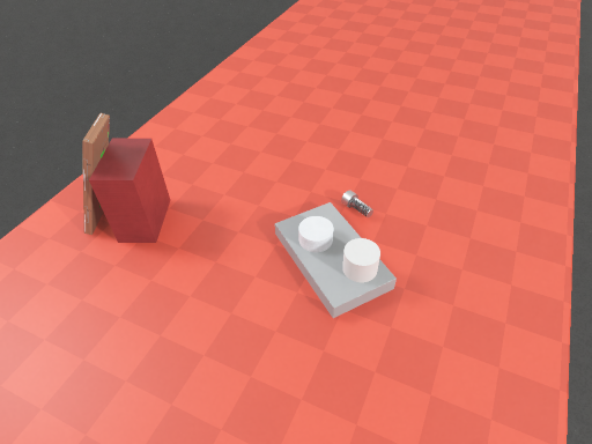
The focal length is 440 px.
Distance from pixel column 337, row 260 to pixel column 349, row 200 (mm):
96 mm
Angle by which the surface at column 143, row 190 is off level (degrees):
90 degrees
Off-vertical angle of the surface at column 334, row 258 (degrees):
90 degrees
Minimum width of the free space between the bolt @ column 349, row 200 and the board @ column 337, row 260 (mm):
18 mm
